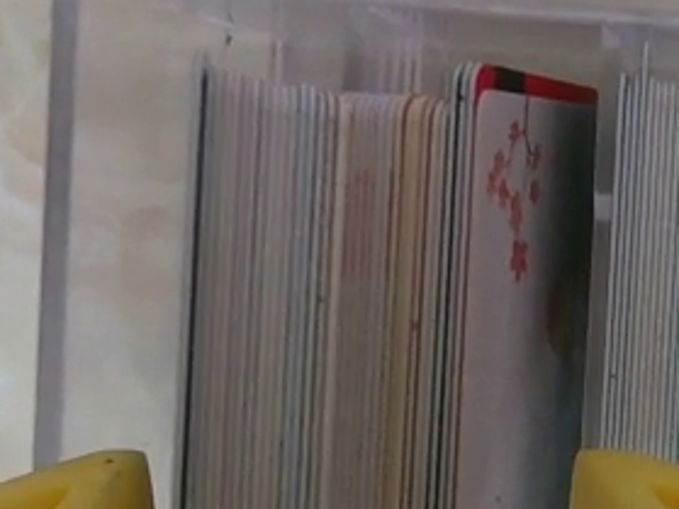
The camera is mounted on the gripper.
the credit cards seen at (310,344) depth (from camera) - 9.7 centimetres.
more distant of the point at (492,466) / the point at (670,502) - The point at (492,466).
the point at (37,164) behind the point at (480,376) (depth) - 7.0 centimetres.
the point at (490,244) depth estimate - 9.7 centimetres.
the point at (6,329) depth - 17.3 centimetres.
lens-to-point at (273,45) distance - 16.7 centimetres.
